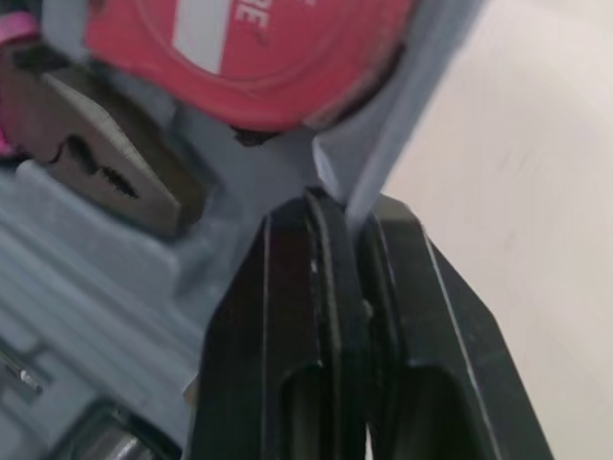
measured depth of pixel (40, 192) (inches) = 4
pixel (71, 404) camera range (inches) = 4
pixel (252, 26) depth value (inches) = 3
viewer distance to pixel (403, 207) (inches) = 3
